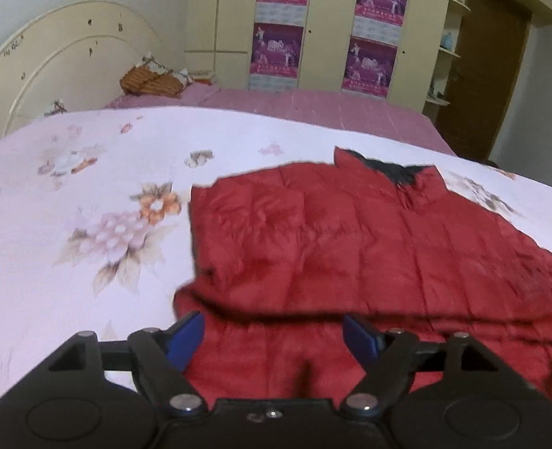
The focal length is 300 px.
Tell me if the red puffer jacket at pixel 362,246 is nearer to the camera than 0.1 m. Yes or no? No
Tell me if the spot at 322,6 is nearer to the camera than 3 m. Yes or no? Yes
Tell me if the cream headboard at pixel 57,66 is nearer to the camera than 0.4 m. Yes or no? No
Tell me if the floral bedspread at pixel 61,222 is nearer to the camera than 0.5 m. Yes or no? Yes
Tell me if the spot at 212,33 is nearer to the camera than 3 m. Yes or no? Yes
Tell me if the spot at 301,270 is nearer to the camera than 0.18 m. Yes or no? No
